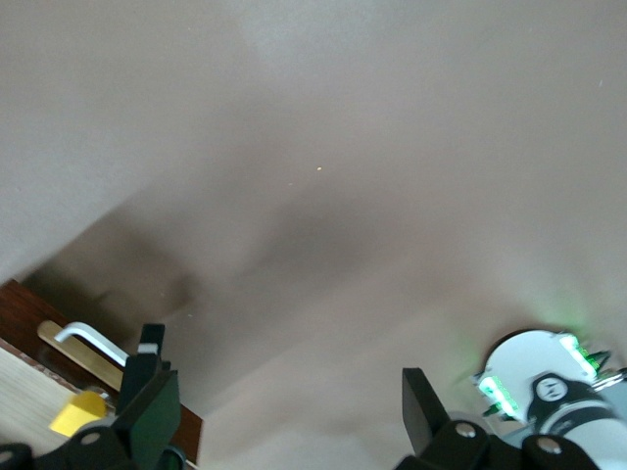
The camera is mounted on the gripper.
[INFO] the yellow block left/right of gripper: Left
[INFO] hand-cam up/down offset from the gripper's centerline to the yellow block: Down by 183 mm
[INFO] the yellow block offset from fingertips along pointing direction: 280 mm
